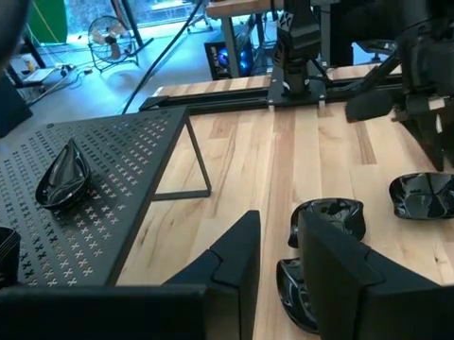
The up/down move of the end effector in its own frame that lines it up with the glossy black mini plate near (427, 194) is 103 millimetres down.
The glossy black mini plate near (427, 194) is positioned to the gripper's right.
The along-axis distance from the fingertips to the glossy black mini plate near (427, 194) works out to 261 millimetres.
